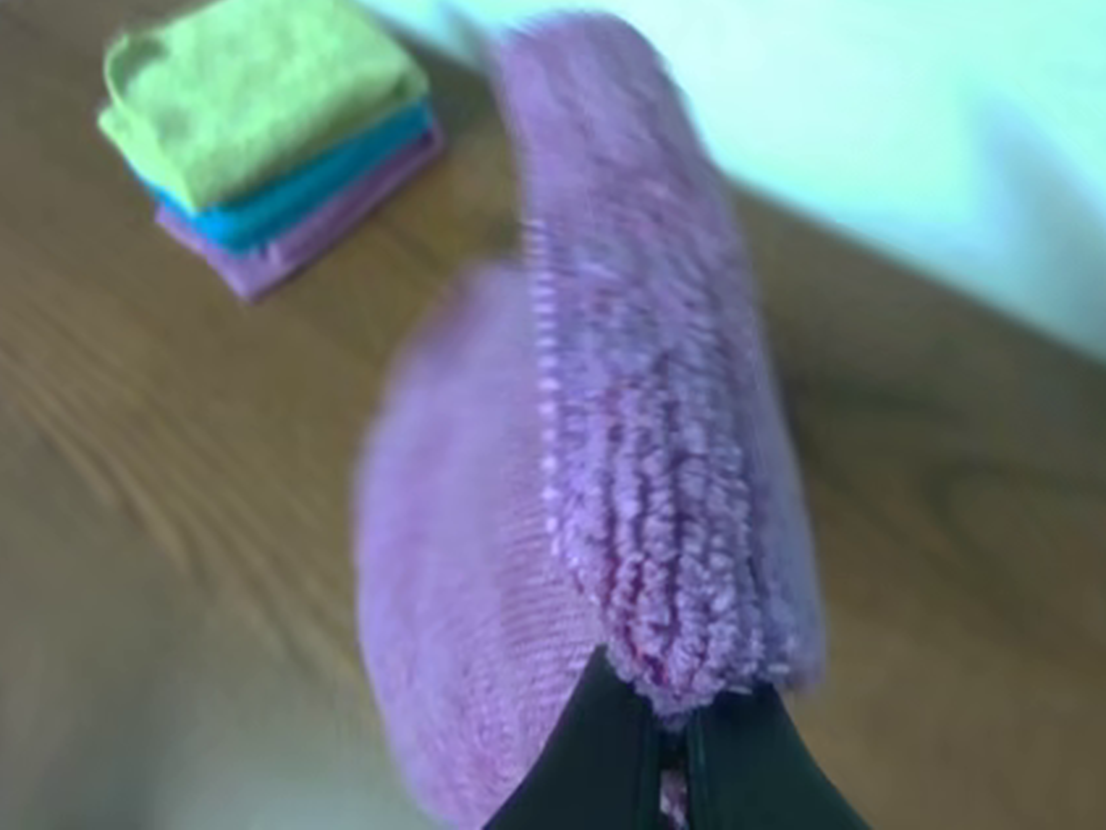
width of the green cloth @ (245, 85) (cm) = 15.3
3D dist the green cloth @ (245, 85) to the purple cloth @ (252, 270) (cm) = 10.5
